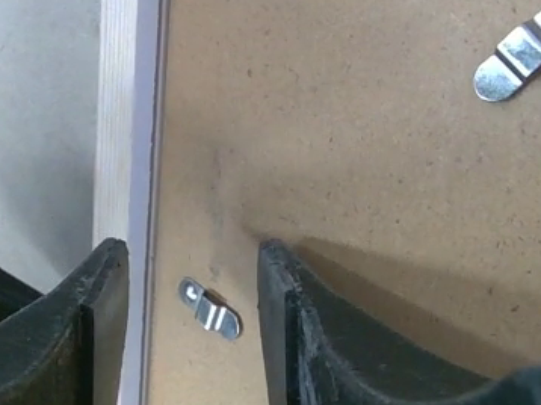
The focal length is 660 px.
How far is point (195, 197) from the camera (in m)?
0.17
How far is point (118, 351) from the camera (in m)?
0.12
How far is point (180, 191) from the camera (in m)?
0.17
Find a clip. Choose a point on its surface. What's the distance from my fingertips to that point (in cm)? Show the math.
Where the fingertips would meet: pixel (192, 250), depth: about 15.0 cm
Clip: pixel (209, 309), depth: about 17.0 cm
Ahead = object depth - fingertip depth = 17.0 - 15.0 = 2.0 cm
Right of the fingertips: about 0.4 cm
Down from the fingertips: about 1.7 cm
Straight-line distance = sqrt(ahead^2 + right^2 + down^2) = sqrt(2.0^2 + 0.4^2 + 1.7^2) = 2.7 cm
